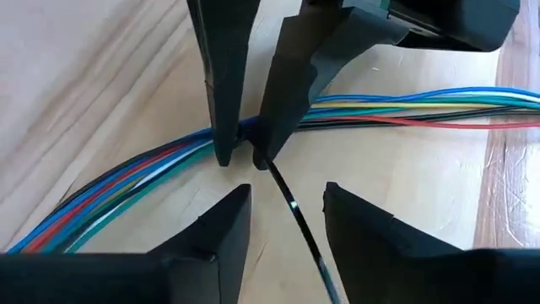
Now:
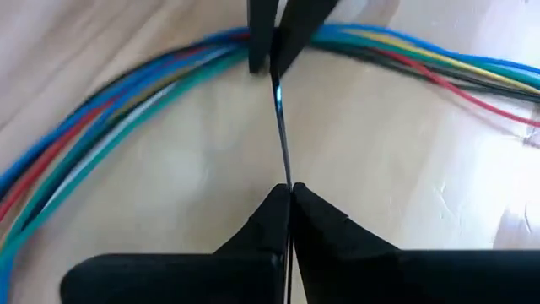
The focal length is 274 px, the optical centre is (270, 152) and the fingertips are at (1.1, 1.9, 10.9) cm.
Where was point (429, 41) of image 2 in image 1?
[373, 95]
